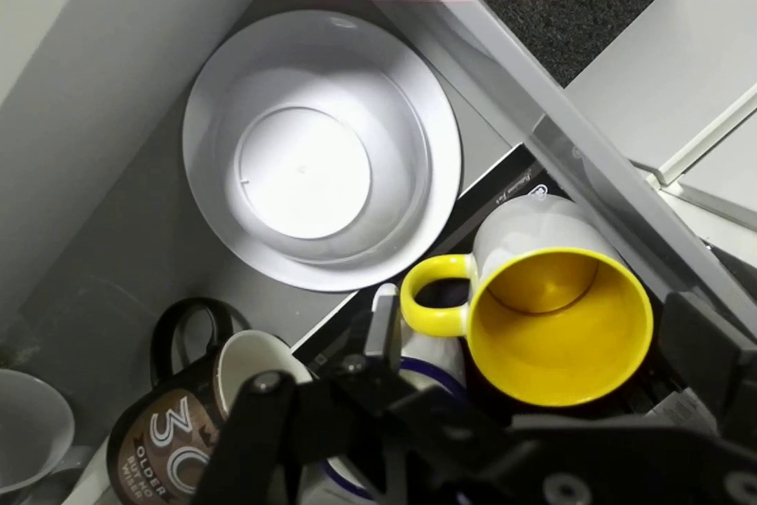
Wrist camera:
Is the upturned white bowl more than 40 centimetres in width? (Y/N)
N

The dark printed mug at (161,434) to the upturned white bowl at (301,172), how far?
Straight line: 16.3 centimetres.

